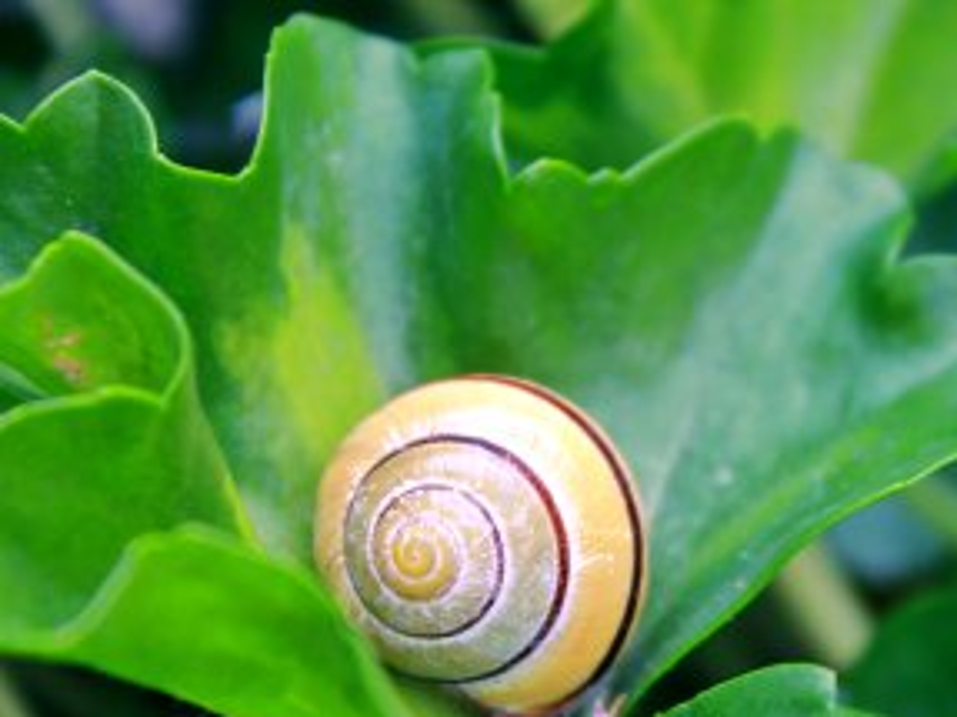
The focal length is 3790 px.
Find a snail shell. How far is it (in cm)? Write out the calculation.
Position in the image: (485, 541)
Opposite edges: (368, 418), (605, 668)
Size in pixels = √((605 − 368)² + (668 − 418)²) = 344 px
Real size ≈ 2.1 cm
Distance from the camera = focal length × real size ÷ size in pixels = 3790 × 2.1 ÷ 344 = 23.1 cm
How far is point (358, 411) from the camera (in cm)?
23.3
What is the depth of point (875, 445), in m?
0.230
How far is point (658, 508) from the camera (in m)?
0.238
